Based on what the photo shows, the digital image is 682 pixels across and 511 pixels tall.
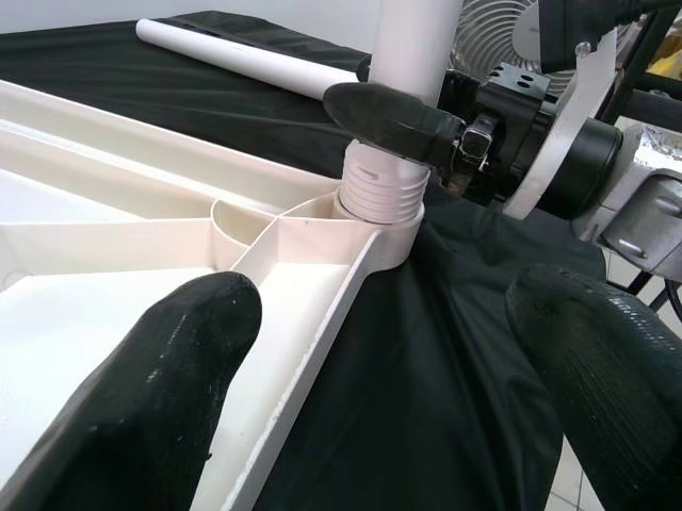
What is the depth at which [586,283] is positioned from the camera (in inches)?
3.09

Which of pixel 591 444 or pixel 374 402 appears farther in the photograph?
pixel 374 402

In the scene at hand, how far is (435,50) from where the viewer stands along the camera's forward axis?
7.49 inches

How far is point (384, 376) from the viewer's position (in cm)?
20.1

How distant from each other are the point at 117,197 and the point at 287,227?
11.8 cm

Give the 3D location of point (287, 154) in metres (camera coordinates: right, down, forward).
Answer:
(-0.044, -0.078, 0.348)

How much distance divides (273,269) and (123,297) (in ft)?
0.244

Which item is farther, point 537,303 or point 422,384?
point 422,384

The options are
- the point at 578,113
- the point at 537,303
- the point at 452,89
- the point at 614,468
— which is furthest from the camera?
the point at 452,89

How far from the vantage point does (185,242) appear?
22.8cm

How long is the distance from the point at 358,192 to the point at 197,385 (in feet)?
0.602

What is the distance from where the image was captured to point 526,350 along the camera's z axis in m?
0.092

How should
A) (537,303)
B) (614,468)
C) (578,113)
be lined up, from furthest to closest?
(578,113) > (537,303) > (614,468)

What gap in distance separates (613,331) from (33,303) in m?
0.234

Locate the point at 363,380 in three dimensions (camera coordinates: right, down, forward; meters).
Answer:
(0.010, 0.059, 0.199)

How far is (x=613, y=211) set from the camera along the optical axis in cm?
18.8

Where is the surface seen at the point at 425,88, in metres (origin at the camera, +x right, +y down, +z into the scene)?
(0.039, -0.076, 0.200)

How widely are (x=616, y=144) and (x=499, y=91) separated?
0.181 feet

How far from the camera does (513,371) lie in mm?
215

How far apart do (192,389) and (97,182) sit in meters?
0.249

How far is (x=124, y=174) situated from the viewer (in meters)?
0.260

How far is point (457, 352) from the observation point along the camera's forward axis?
216mm
